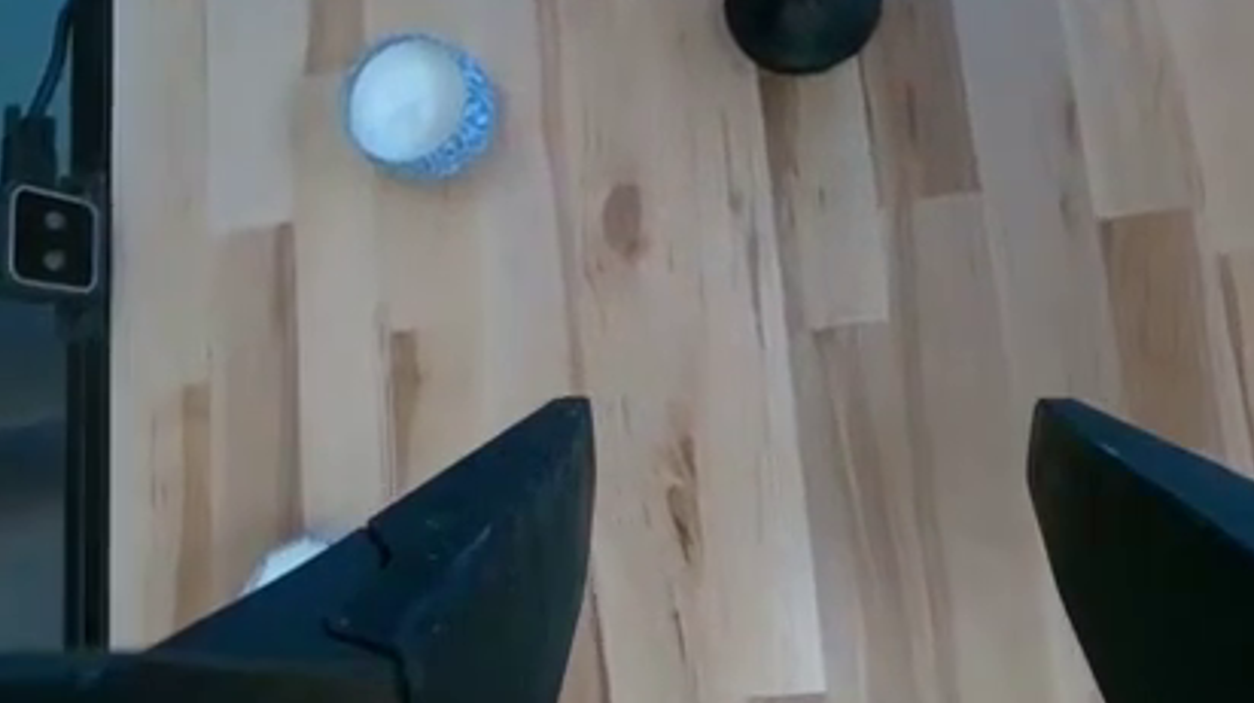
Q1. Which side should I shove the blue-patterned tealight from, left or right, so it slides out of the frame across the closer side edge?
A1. Right

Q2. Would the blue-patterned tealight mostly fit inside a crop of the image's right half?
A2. No

